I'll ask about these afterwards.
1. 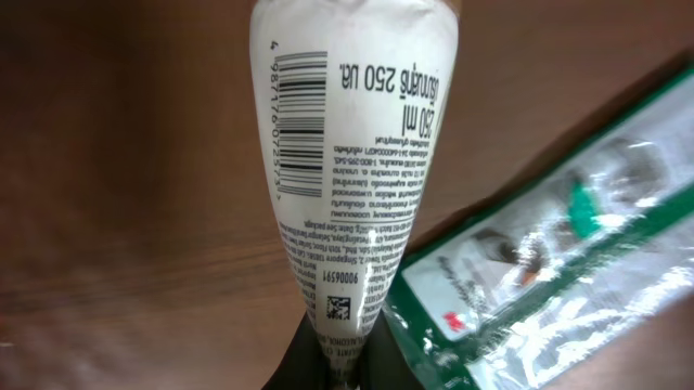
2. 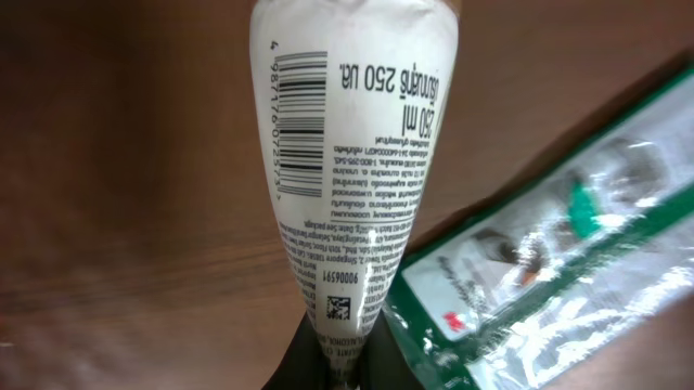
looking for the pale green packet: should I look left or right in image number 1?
right
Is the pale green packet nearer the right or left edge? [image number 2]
right
